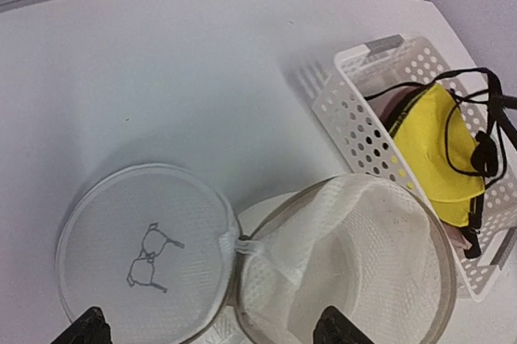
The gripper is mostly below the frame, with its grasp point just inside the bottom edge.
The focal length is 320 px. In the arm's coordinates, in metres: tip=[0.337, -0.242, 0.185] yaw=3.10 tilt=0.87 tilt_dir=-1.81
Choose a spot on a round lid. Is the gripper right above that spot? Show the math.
Round lid: at (148, 238)
Where the gripper would land: (174, 308)
Error right in the image ≈ -0.020 m
Error up in the image ≈ 0.055 m
Image right, in the arm's axes = (cos(yaw), sin(yaw)) = (cos(3.10), sin(3.10)) = (-0.999, 0.042)
Image up, in the arm's axes = (-sin(yaw), cos(yaw)) = (-0.042, -0.999)
Move = error right * image right + error up * image up = -0.020 * (-0.999, 0.042) + 0.055 * (-0.042, -0.999) = (0.018, -0.056) m
Goal = tip + move = (0.337, -0.242) + (0.018, -0.056) = (0.355, -0.298) m
Length of the move = sqrt(0.018^2 + (-0.056)^2) = 0.059 m
Lined up (within 0.02 m)? 0.059 >= 0.02, so no
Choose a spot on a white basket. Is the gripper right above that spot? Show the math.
White basket: at (367, 69)
Where the gripper would land: (174, 308)
Error right in the image ≈ 0.217 m
Error up in the image ≈ 0.252 m
Image right, in the arm's axes = (cos(yaw), sin(yaw)) = (cos(3.10), sin(3.10)) = (-0.999, 0.042)
Image up, in the arm's axes = (-sin(yaw), cos(yaw)) = (-0.042, -0.999)
Move = error right * image right + error up * image up = 0.217 * (-0.999, 0.042) + 0.252 * (-0.042, -0.999) = (-0.227, -0.243) m
Goal = tip + move = (0.337, -0.242) + (-0.227, -0.243) = (0.110, -0.485) m
Length of the move = sqrt((-0.227)^2 + (-0.243)^2) = 0.333 m
Lined up (within 0.02 m)? 0.333 >= 0.02, so no
